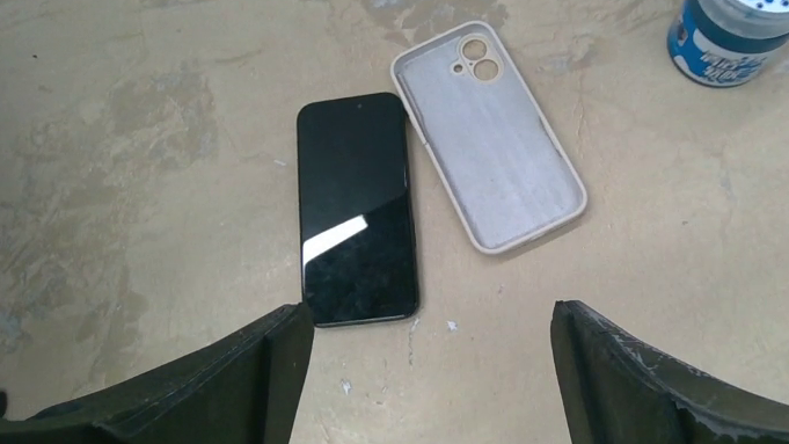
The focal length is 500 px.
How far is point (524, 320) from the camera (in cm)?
29.1
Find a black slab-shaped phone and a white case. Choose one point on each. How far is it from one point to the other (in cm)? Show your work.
Black slab-shaped phone: at (355, 176), depth ≈ 31.3 cm
White case: at (514, 188), depth ≈ 31.0 cm
Difference across the image ≈ 10.0 cm
Depth difference = 31.3 − 31.0 = 0.3 cm
Total distance = √(difference across the image² + depth difference²) = √(10.0² + 0.3²) = 10.0 cm
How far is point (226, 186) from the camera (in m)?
0.33
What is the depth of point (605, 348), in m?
0.10
